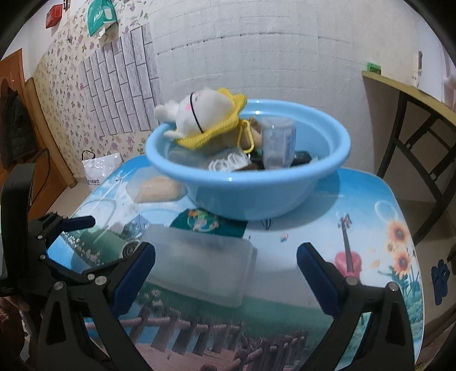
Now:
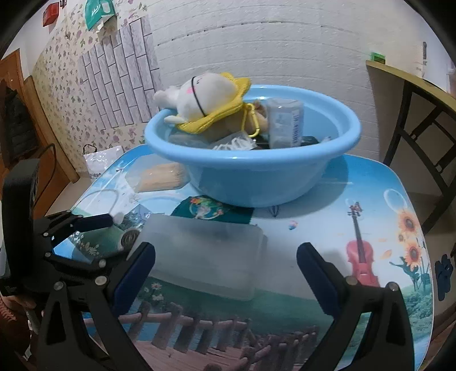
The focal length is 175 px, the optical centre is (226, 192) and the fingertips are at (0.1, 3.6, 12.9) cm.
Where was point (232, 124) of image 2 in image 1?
[228, 140]
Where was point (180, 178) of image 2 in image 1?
[178, 190]
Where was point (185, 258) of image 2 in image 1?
[183, 268]
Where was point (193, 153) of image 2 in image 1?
[191, 172]
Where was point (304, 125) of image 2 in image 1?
[296, 143]
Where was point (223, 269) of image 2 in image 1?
[216, 278]
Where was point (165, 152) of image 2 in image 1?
[164, 170]
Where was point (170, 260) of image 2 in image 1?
[168, 268]
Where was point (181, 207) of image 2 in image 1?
[179, 219]
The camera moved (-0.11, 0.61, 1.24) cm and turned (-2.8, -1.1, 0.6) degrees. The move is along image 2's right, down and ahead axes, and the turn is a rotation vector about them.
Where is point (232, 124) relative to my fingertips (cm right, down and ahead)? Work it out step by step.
Same point in image 1: (228, 140)
Lens distortion: small
With the camera's turn undone = (228, 140) rotated by (2.8, 1.1, -0.6) degrees = (231, 130)
Disparity in y = 130 - 124 = 6 px, too small to triangulate
Depth: about 21.7 cm
Right of the camera: about 0.8 cm
Down from the camera: about -8.9 cm
Offset = (right, down, depth) - fingertips = (0.8, -8.9, 21.7) - (0.1, 3.6, 12.9) = (0.7, -12.5, 8.8) cm
Between the fingers? no
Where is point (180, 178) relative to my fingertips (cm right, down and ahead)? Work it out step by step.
Same point in image 1: (178, 190)
Lens distortion: small
With the camera's turn undone = (178, 190) rotated by (2.8, 1.1, -0.6) degrees = (181, 182)
Disparity in y = 182 - 178 = 4 px, too small to triangulate
Depth: about 24.4 cm
Right of the camera: about -6.5 cm
Down from the camera: about -2.1 cm
Offset = (right, down, depth) - fingertips = (-6.5, -2.1, 24.4) - (0.1, 3.6, 12.9) = (-6.6, -5.7, 11.5) cm
Between the fingers? no
